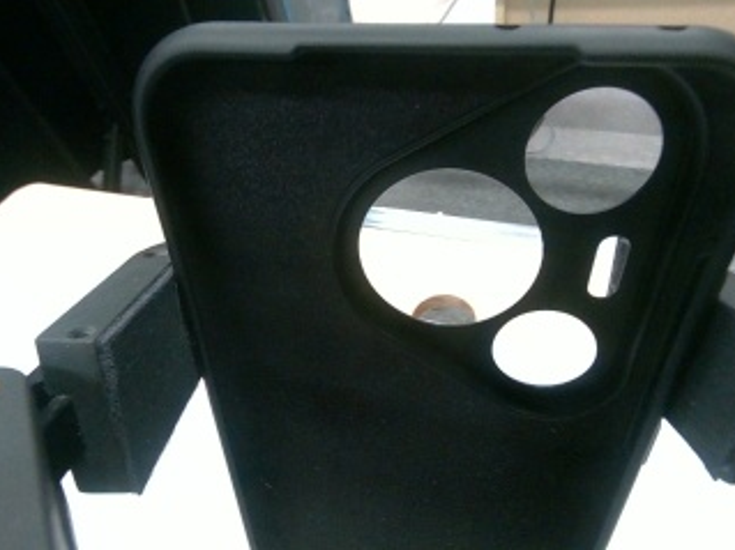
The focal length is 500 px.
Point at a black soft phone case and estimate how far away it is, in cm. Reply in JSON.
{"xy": [399, 452], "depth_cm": 9.3}
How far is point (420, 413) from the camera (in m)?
0.088
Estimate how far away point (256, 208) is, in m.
0.073
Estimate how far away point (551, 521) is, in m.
0.097
